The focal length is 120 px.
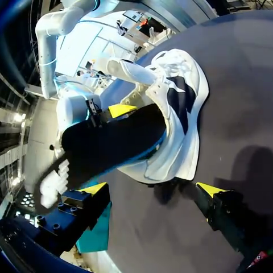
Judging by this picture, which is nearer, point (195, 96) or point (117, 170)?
point (195, 96)

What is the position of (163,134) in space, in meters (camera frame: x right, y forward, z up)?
(0.032, 0.143, 0.002)

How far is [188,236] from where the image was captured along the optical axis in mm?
141

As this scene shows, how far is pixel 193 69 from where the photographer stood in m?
0.175

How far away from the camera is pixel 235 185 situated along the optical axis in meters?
0.113

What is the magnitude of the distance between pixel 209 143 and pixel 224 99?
0.264 ft

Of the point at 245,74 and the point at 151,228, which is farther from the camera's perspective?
the point at 151,228

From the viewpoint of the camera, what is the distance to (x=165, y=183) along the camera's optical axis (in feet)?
0.723

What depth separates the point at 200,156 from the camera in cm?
17.3

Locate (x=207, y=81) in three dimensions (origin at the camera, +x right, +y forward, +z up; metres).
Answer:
(0.135, 0.187, 0.110)

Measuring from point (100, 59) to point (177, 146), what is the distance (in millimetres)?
3912

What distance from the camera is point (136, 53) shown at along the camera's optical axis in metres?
2.915

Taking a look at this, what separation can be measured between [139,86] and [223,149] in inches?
6.47

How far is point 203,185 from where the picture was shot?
85 mm

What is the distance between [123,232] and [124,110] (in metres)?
0.365

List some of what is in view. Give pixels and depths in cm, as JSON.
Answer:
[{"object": "shoe", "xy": [185, 109], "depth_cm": 16.2}]

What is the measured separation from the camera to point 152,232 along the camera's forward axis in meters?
0.207

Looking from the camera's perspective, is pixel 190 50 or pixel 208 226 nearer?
pixel 208 226
